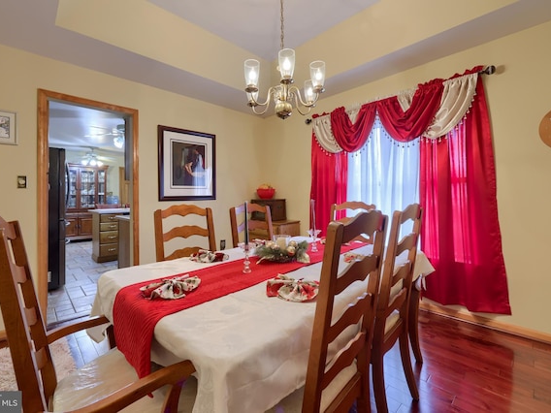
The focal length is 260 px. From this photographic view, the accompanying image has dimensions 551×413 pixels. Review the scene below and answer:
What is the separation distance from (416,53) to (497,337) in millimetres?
2504

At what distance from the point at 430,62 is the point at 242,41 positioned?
1.95 m

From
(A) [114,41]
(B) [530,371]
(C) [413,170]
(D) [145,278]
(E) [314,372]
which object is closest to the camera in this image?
(E) [314,372]

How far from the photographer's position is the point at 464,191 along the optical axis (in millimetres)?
2356

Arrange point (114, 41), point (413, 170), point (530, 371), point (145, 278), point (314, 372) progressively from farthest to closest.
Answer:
1. point (413, 170)
2. point (114, 41)
3. point (530, 371)
4. point (145, 278)
5. point (314, 372)

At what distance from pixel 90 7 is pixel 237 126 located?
2.01 m

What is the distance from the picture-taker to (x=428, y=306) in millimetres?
2663

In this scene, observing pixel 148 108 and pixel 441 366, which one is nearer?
pixel 441 366

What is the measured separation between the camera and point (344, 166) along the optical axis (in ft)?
10.3

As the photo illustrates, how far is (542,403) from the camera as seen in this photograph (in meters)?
1.49

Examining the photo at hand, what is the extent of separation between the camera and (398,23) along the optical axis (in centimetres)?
233

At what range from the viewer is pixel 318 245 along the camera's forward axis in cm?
208

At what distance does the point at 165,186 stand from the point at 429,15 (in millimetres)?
2988

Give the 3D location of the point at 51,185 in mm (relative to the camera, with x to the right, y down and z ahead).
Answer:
(-2623, -244, 2922)

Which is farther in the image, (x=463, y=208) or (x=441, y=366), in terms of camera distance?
(x=463, y=208)

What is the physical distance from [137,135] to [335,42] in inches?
91.8

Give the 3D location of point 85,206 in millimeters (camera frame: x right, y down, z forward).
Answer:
(-5320, 14, 7026)

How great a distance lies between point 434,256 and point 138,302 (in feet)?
8.40

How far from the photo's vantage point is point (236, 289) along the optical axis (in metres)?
1.13

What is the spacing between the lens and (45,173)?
2205mm

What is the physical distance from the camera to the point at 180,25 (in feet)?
8.29

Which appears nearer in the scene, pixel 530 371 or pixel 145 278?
pixel 145 278

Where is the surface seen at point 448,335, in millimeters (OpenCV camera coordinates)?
(1407, 1058, 2183)
